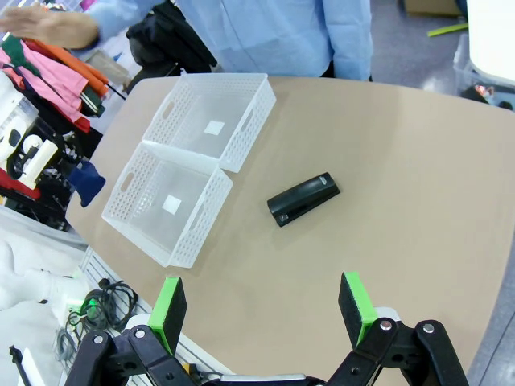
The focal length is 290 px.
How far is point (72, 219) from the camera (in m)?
0.870
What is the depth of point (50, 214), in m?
2.312
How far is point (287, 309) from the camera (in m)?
0.439
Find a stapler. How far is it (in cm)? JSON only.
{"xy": [303, 199], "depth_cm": 45.7}
